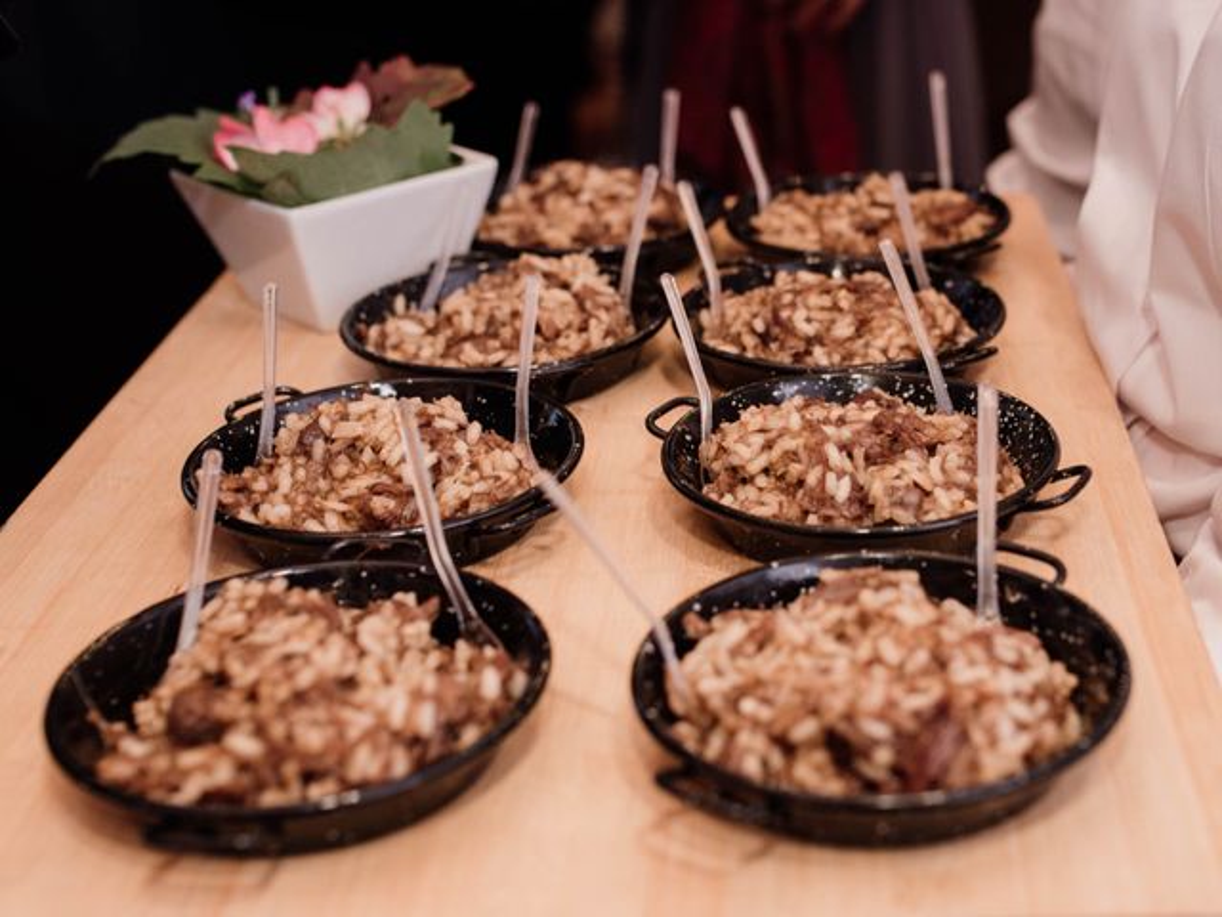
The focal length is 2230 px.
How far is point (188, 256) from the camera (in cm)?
102.6
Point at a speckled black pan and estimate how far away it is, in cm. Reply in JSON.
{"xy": [296, 822], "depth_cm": 52.0}
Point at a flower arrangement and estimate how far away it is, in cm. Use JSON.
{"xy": [316, 136], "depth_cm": 81.1}
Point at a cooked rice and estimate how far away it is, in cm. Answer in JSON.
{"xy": [304, 702], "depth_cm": 53.7}
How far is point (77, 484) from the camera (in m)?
0.70
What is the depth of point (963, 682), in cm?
53.1
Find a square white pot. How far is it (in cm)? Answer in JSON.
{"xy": [342, 235], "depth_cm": 79.6}
